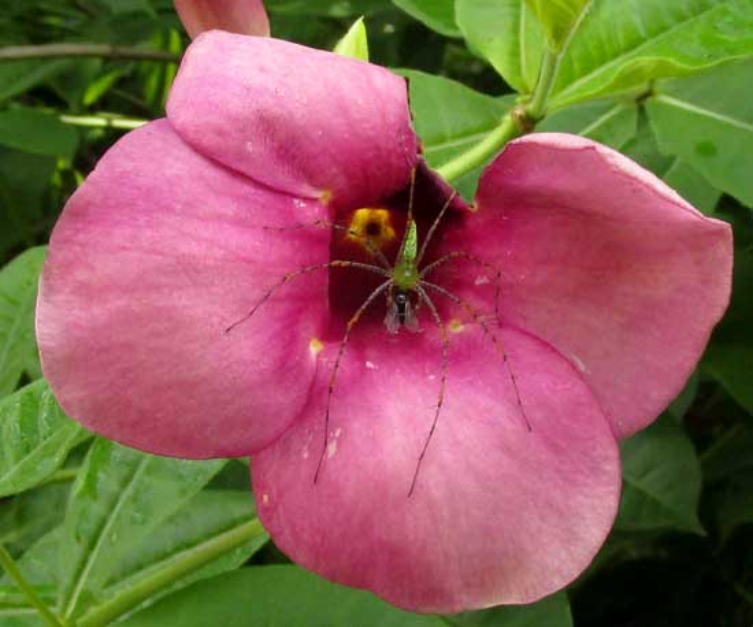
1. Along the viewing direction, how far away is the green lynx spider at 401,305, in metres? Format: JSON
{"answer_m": 0.186}
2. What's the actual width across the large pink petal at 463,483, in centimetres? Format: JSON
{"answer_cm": 3.7}
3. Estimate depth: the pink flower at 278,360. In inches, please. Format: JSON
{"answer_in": 6.8}
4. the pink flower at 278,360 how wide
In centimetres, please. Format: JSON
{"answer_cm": 6.4}
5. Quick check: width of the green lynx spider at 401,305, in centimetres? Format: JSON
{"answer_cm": 3.2}
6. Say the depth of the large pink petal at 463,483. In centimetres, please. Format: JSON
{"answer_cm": 16.6}
